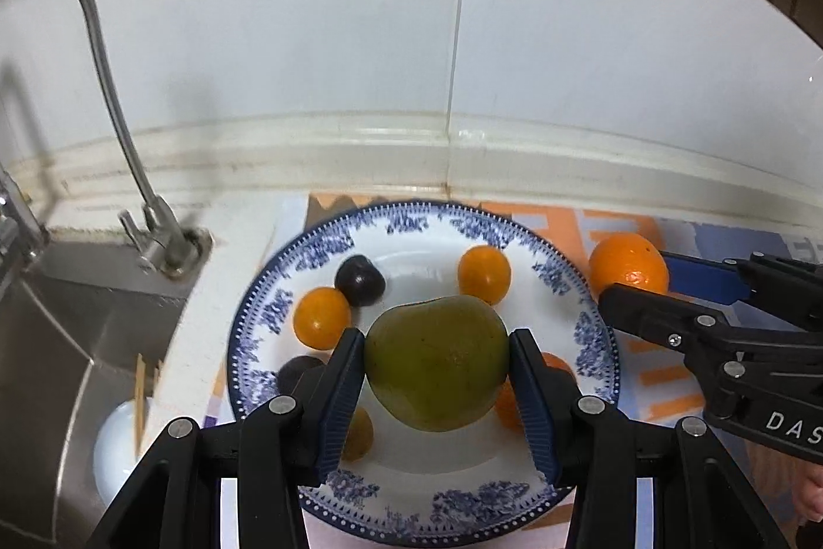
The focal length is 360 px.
Query: In this photo, which way must the orange at (484, 271) travel vertically to reach the green fruit at (434, 358): up or down?
Result: down
Query: Would carrying the orange at (484, 271) to the blue-and-white plate at (470, 483) move it farther from the camera or closer to the camera?
Result: closer
Query: So if the green fruit at (434, 358) were to go to where the blue-and-white plate at (470, 483) is, what's that move in the camera's left/right, up/down and forward/back? Answer in centimeters.
Result: right: 1.6 centimetres, then down: 7.5 centimetres, then forward: 3.6 centimetres
Query: Do you think the green fruit at (434, 358) is too wide for the gripper fingers if they open to 3 centimetres?
Result: yes
